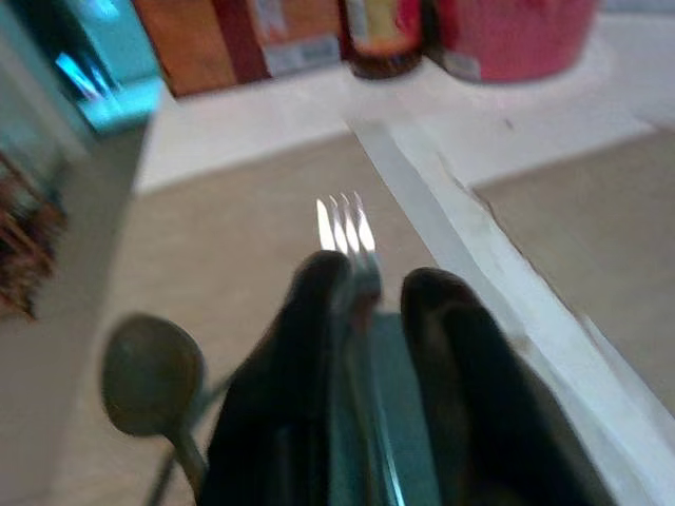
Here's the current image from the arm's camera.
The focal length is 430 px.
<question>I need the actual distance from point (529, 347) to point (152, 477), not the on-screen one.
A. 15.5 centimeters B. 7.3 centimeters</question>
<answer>A</answer>
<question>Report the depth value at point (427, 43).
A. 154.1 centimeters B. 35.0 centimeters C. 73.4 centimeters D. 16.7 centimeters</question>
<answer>B</answer>
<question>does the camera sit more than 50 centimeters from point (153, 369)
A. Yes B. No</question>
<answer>B</answer>
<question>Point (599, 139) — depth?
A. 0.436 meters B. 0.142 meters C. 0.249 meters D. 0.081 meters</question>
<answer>C</answer>
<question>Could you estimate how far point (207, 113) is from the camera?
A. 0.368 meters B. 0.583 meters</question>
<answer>A</answer>
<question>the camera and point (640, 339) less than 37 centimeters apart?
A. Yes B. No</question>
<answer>A</answer>
